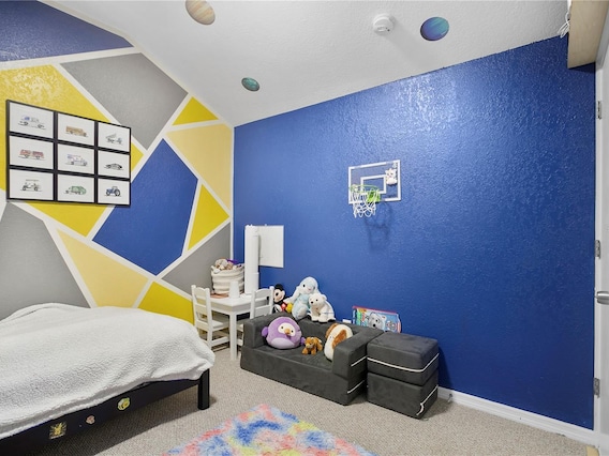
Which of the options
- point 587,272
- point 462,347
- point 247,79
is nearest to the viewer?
point 587,272

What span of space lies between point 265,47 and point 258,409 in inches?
107

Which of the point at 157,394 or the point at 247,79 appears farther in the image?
the point at 247,79

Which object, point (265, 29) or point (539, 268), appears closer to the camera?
point (539, 268)

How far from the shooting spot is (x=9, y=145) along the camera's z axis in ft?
7.71

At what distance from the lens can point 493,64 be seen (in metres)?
2.32

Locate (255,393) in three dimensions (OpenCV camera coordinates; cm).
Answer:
(-36, 121, 251)

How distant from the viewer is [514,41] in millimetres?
2199

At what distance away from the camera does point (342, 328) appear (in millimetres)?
2688

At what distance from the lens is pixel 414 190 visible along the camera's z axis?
2.64 metres

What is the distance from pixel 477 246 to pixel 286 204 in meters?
1.77

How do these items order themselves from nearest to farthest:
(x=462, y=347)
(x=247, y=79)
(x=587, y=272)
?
1. (x=587, y=272)
2. (x=462, y=347)
3. (x=247, y=79)

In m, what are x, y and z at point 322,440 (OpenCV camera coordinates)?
(0.10, 1.20, 1.94)

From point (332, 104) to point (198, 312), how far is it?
7.81ft

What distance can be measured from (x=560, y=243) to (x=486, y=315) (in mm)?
641

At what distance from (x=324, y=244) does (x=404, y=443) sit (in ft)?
5.47

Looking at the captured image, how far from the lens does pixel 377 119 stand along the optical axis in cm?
282

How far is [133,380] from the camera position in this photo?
6.32 ft

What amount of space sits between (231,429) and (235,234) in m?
2.20

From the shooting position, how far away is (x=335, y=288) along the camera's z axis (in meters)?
3.10

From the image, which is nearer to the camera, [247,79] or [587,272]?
[587,272]

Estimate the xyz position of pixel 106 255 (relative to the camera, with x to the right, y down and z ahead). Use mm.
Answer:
(-1666, 230, 2866)

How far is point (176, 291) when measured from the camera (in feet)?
11.0
